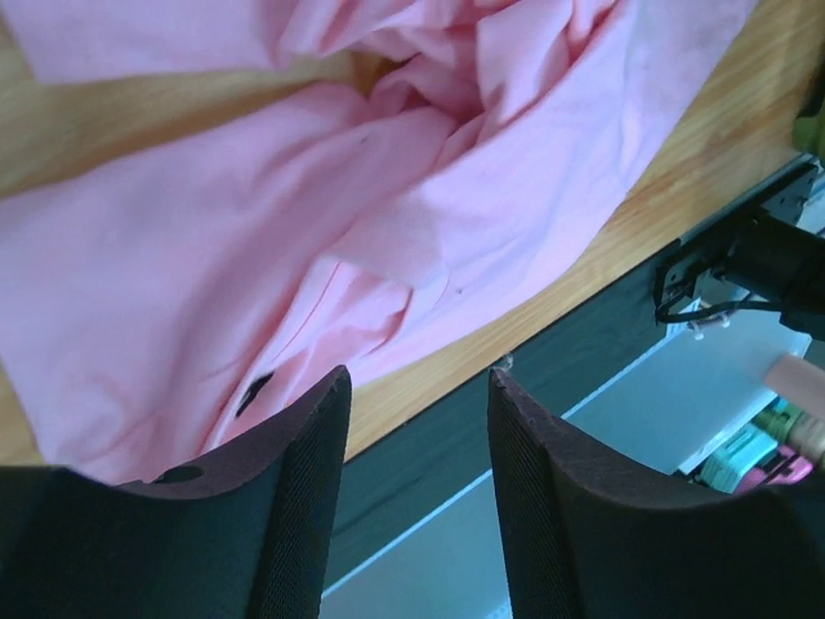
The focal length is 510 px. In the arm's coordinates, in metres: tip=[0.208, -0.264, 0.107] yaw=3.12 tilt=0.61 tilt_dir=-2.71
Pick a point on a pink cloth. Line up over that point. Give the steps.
Pink cloth: pixel (339, 226)
Going straight down, the gripper lands at: (332, 286)
Gap right in the image ≈ 0.005 m
Gap up in the image ≈ 0.024 m
Image right, in the arm's axes = (cos(yaw), sin(yaw)) = (cos(3.12), sin(3.12)) = (-1.000, 0.022)
Image up, in the arm's axes = (-sin(yaw), cos(yaw)) = (-0.022, -1.000)
Move = gap right * image right + gap up * image up = 0.005 * (-1.000, 0.022) + 0.024 * (-0.022, -1.000) = (-0.006, -0.024) m
New position = tip + move = (0.208, -0.264) + (-0.006, -0.024) = (0.202, -0.288) m
Distance to move = sqrt((-0.006)^2 + (-0.024)^2) = 0.025 m
Lined up already (within 0.02 m)? 0.025 >= 0.02, so no
